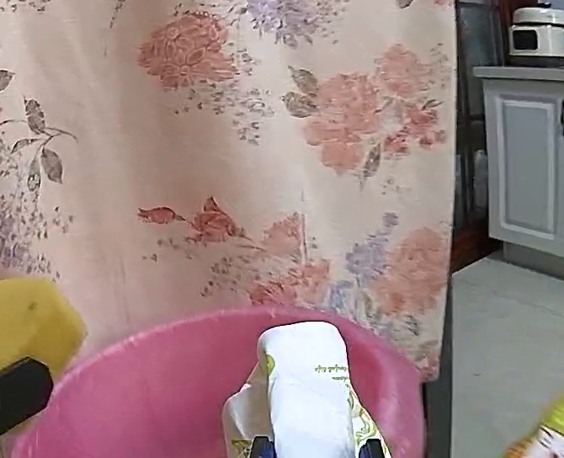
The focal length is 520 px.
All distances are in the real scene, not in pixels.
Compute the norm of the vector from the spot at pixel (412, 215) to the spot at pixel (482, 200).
about 63.3 in

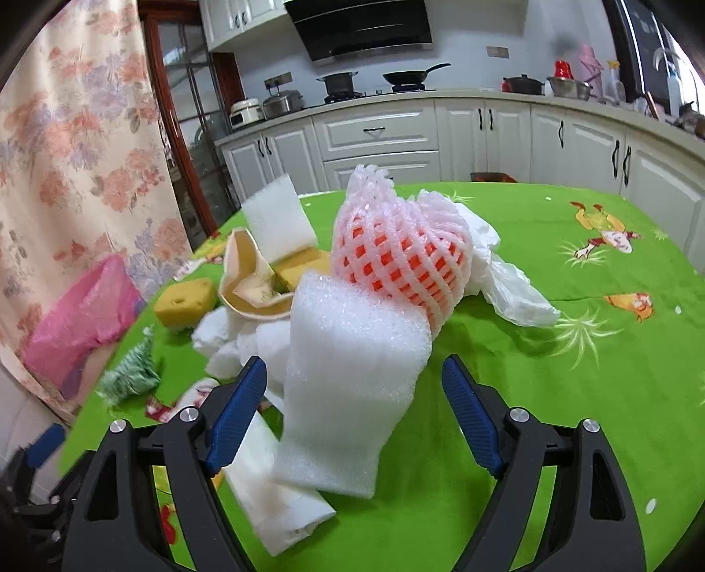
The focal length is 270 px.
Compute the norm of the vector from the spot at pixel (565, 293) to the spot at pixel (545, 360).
about 3.1 in

